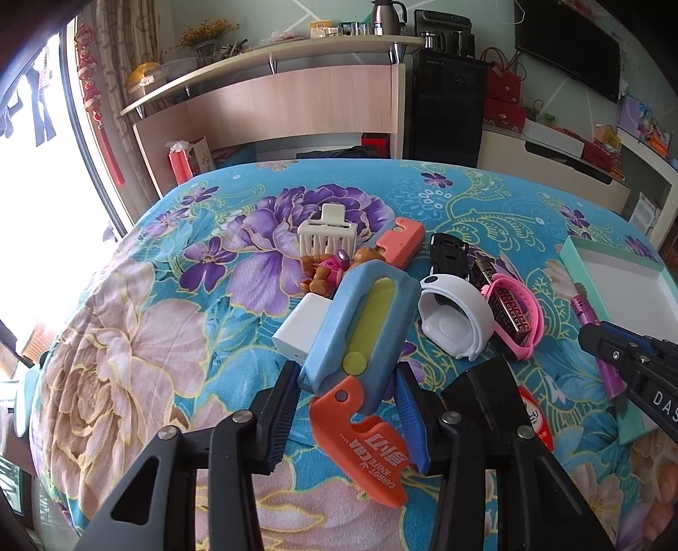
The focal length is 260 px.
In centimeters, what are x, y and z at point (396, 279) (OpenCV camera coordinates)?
(2.3, -0.9, 11.4)

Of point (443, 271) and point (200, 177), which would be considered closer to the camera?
point (443, 271)

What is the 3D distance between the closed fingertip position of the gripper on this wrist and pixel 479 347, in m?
0.088

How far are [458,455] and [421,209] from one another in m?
0.273

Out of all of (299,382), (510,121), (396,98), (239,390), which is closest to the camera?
(299,382)

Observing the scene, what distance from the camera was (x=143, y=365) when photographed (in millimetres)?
165

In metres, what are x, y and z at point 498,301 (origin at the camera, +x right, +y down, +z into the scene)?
(0.121, 0.002, 0.178)

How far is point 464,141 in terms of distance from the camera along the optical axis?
38.97 inches

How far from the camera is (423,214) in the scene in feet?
0.900

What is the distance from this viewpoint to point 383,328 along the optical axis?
109 millimetres

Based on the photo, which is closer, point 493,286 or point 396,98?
point 493,286

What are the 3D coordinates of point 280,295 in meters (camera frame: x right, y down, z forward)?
(-0.053, -0.003, 0.212)

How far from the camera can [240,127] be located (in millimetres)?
1187

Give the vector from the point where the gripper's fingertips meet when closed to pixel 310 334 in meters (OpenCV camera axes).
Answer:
(-0.020, -0.013, 0.027)

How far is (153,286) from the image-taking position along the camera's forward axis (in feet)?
0.720

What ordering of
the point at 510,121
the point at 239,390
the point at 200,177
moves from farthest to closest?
the point at 510,121
the point at 200,177
the point at 239,390

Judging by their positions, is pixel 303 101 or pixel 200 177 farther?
pixel 303 101

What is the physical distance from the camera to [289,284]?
219mm

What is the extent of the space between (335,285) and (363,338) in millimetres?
85

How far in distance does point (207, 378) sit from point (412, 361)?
145 mm

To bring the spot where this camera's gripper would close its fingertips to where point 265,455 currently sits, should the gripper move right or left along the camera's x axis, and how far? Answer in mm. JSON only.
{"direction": "left", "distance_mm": 22}

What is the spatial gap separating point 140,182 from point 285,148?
0.925 m

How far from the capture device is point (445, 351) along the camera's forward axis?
16.9 cm

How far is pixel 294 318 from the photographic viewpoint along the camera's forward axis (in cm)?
16.6

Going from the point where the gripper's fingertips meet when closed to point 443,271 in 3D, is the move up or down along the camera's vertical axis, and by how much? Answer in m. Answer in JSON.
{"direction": "up", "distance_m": 0.056}

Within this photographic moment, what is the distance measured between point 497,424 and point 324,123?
147.6cm

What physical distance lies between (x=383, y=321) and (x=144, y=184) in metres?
1.550
